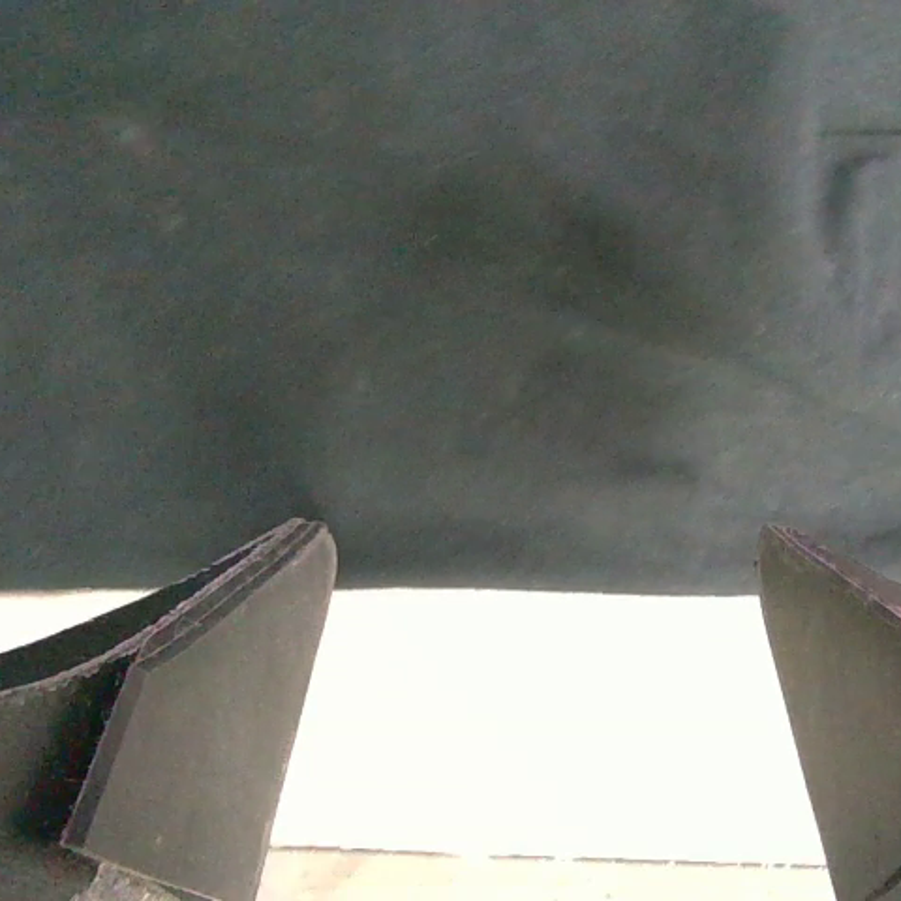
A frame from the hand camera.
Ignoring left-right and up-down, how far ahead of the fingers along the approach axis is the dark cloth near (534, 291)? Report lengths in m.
0.038 m.

